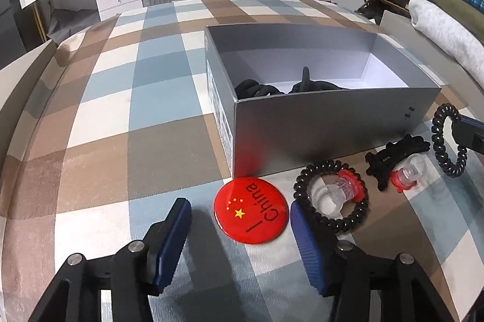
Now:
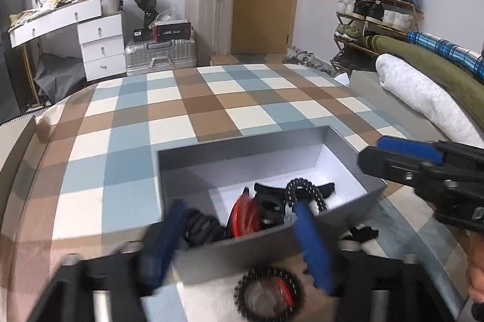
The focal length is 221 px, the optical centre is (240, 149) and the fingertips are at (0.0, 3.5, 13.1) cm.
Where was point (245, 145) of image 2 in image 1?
[294, 34]
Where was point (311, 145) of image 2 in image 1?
[358, 52]
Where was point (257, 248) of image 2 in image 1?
[320, 124]
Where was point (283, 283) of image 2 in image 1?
[349, 175]
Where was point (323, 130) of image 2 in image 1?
[370, 37]
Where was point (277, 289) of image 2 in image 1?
[343, 181]
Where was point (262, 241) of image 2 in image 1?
[327, 107]
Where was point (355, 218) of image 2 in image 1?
[411, 121]
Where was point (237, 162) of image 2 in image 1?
[286, 54]
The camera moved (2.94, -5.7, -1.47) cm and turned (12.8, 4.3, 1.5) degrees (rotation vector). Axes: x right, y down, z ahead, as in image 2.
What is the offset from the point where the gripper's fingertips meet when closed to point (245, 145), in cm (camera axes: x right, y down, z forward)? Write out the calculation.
In image 1: (294, 34)
Lens distortion: too large to triangulate
Estimated depth ≈ 20.4 cm
Right of the camera = (x - centre x) * depth / focal length = (245 - 240) * 20.4 / 221 = 0.5 cm
Down from the camera = (y - centre y) * depth / focal length = (145 - 149) * 20.4 / 221 = -0.4 cm
Offset = (right, down, depth) - fingertips = (0.5, -0.4, 20.4) - (0.0, 3.5, 13.1) = (0.5, -3.9, 7.3) cm
If I closed now, would that point be between the fingertips? no
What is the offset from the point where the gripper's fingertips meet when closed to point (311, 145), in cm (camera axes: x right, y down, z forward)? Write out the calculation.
In image 1: (358, 52)
Lens distortion: too large to triangulate
Estimated depth ≈ 23.6 cm
Right of the camera ≈ 7.9 cm
Down from the camera ≈ -0.4 cm
Offset = (right, down, depth) - fingertips = (7.9, -0.4, 23.6) - (0.0, 3.5, 13.1) = (7.9, -3.9, 10.5) cm
If I closed now, would that point be between the fingertips? no
